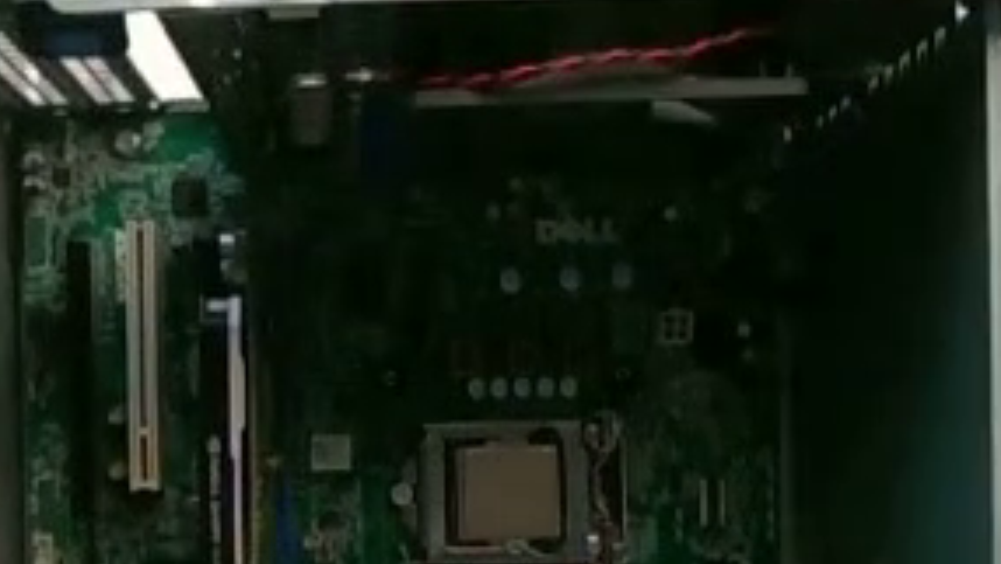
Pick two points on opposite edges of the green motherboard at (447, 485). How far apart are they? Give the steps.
Real size ≈ 24.2 cm
Opposite edges: (26, 485), (775, 485)
Apparent size = 775 − 26 = 749 px
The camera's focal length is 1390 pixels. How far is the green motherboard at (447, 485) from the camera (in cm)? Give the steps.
Distance = focal length × real size ÷ apparent size = 1390 × 24.2 ÷ 749 = 44.9 cm
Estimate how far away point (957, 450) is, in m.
0.32
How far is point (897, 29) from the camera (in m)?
0.33
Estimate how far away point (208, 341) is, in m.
0.38
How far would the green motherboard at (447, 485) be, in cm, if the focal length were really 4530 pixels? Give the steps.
Distance = focal length × real size ÷ apparent size = 4530 × 24.2 ÷ 749 = 146.4 cm
